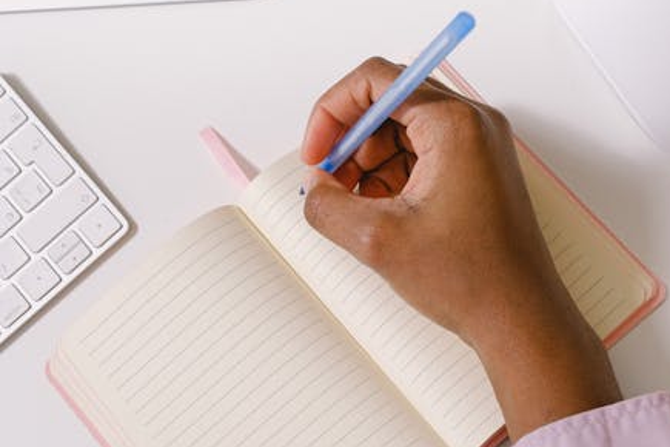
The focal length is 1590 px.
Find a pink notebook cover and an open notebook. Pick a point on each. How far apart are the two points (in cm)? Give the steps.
Pink notebook cover: pixel (490, 443), depth ~ 71.3 cm
Open notebook: pixel (302, 367), depth ~ 72.2 cm
Gap across the image ~ 9.1 cm
Depth gap = 72.2 - 71.3 = 0.9 cm
Distance = sqrt(gap across the image**2 + depth gap**2) = sqrt(9.1**2 + 0.9**2) = 9.1 cm
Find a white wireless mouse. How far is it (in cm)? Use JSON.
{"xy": [658, 43], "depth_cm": 76.1}
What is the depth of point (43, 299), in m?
0.75
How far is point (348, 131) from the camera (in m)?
0.73
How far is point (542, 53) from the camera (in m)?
0.78
